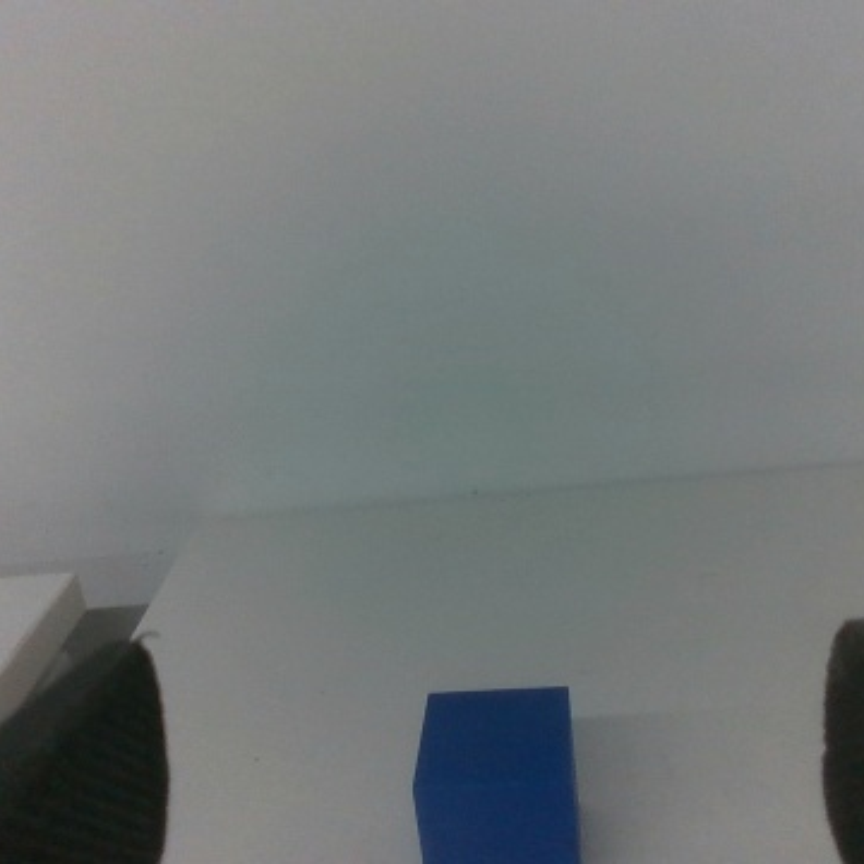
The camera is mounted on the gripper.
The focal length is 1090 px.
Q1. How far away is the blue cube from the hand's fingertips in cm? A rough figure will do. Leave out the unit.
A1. 24

